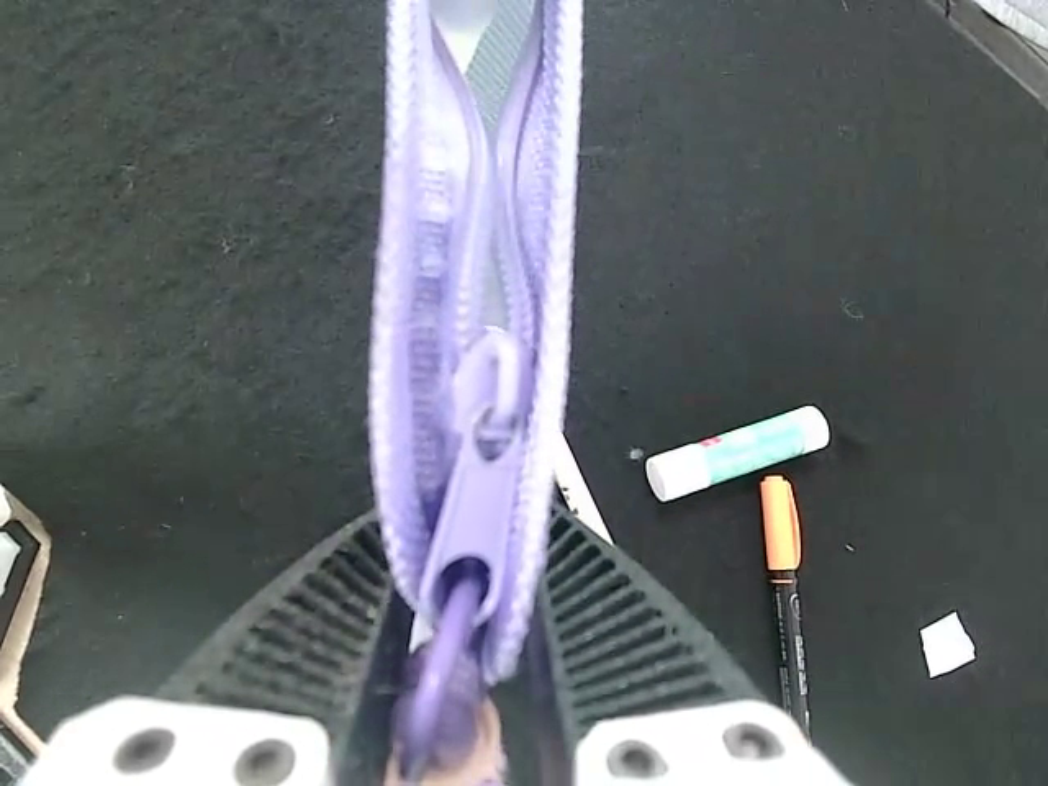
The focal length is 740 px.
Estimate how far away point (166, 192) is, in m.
0.33
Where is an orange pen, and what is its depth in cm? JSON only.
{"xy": [785, 565], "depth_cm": 32.0}
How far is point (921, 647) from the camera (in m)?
0.33
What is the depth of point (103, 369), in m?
0.31
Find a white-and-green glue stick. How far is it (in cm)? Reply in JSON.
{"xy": [737, 454], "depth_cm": 32.2}
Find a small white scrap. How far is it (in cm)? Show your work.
Pixel: (948, 644)
Opposite edges: (932, 622), (955, 669)
Apparent span = √((955 − 932)² + (669 − 622)²) = 52 px
True span ≈ 2.2 cm
Depth = focal length × true span / apparent span = 740 × 2.2 / 52 = 31.3 cm
